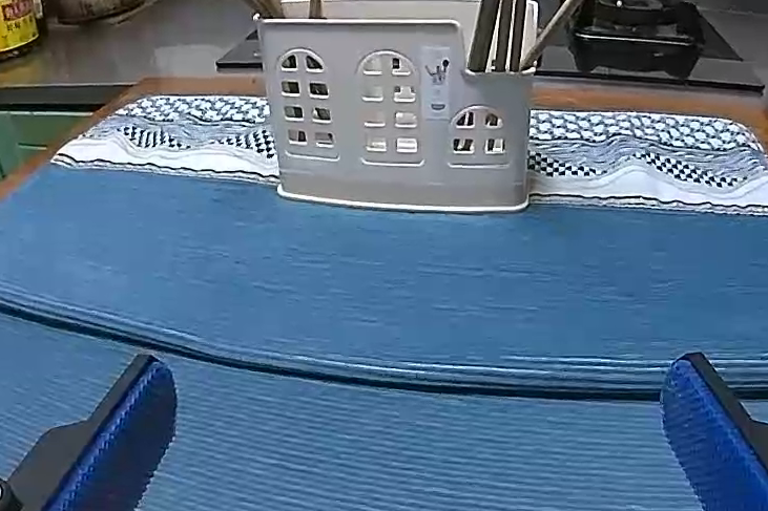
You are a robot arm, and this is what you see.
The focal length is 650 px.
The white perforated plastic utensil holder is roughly 18.5 cm across.
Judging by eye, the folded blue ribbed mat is 39.5 cm from the camera.
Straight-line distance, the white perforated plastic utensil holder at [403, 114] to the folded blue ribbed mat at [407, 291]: 12.3 cm.
